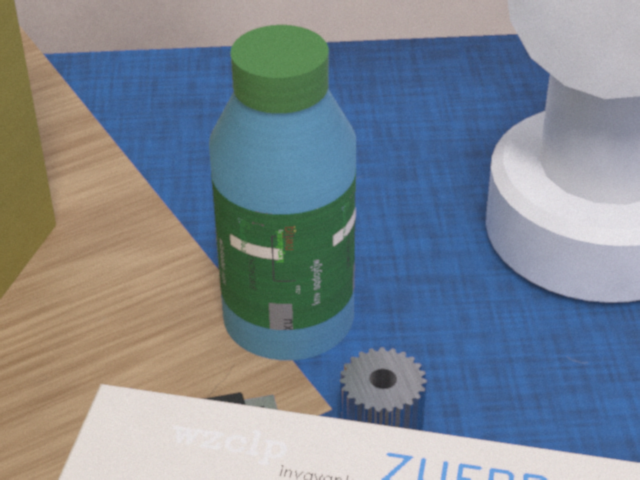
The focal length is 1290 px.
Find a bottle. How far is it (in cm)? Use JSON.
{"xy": [284, 198], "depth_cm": 40.2}
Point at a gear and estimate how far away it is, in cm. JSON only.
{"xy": [383, 390], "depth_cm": 41.0}
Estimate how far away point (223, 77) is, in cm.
58.4
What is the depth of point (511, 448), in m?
0.346
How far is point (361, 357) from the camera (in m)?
0.421
